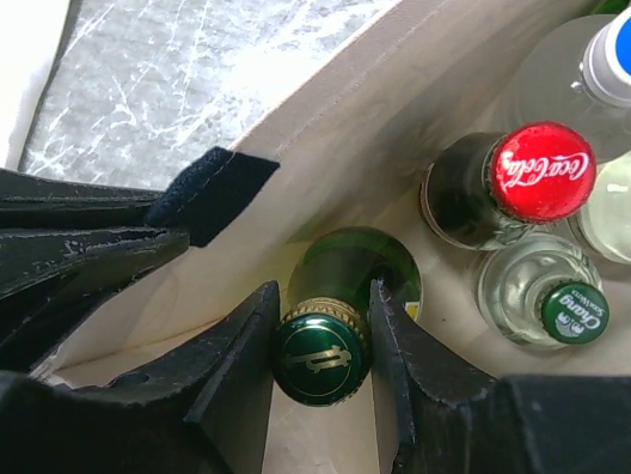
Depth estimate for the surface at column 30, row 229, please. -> 0.103m
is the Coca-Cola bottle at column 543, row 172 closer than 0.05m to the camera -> no
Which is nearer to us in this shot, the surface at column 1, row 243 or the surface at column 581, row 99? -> the surface at column 1, row 243
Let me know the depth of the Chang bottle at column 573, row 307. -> 0.190m
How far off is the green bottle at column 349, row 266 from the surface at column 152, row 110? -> 0.292m
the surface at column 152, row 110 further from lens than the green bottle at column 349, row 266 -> yes
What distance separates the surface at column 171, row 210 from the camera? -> 0.127m
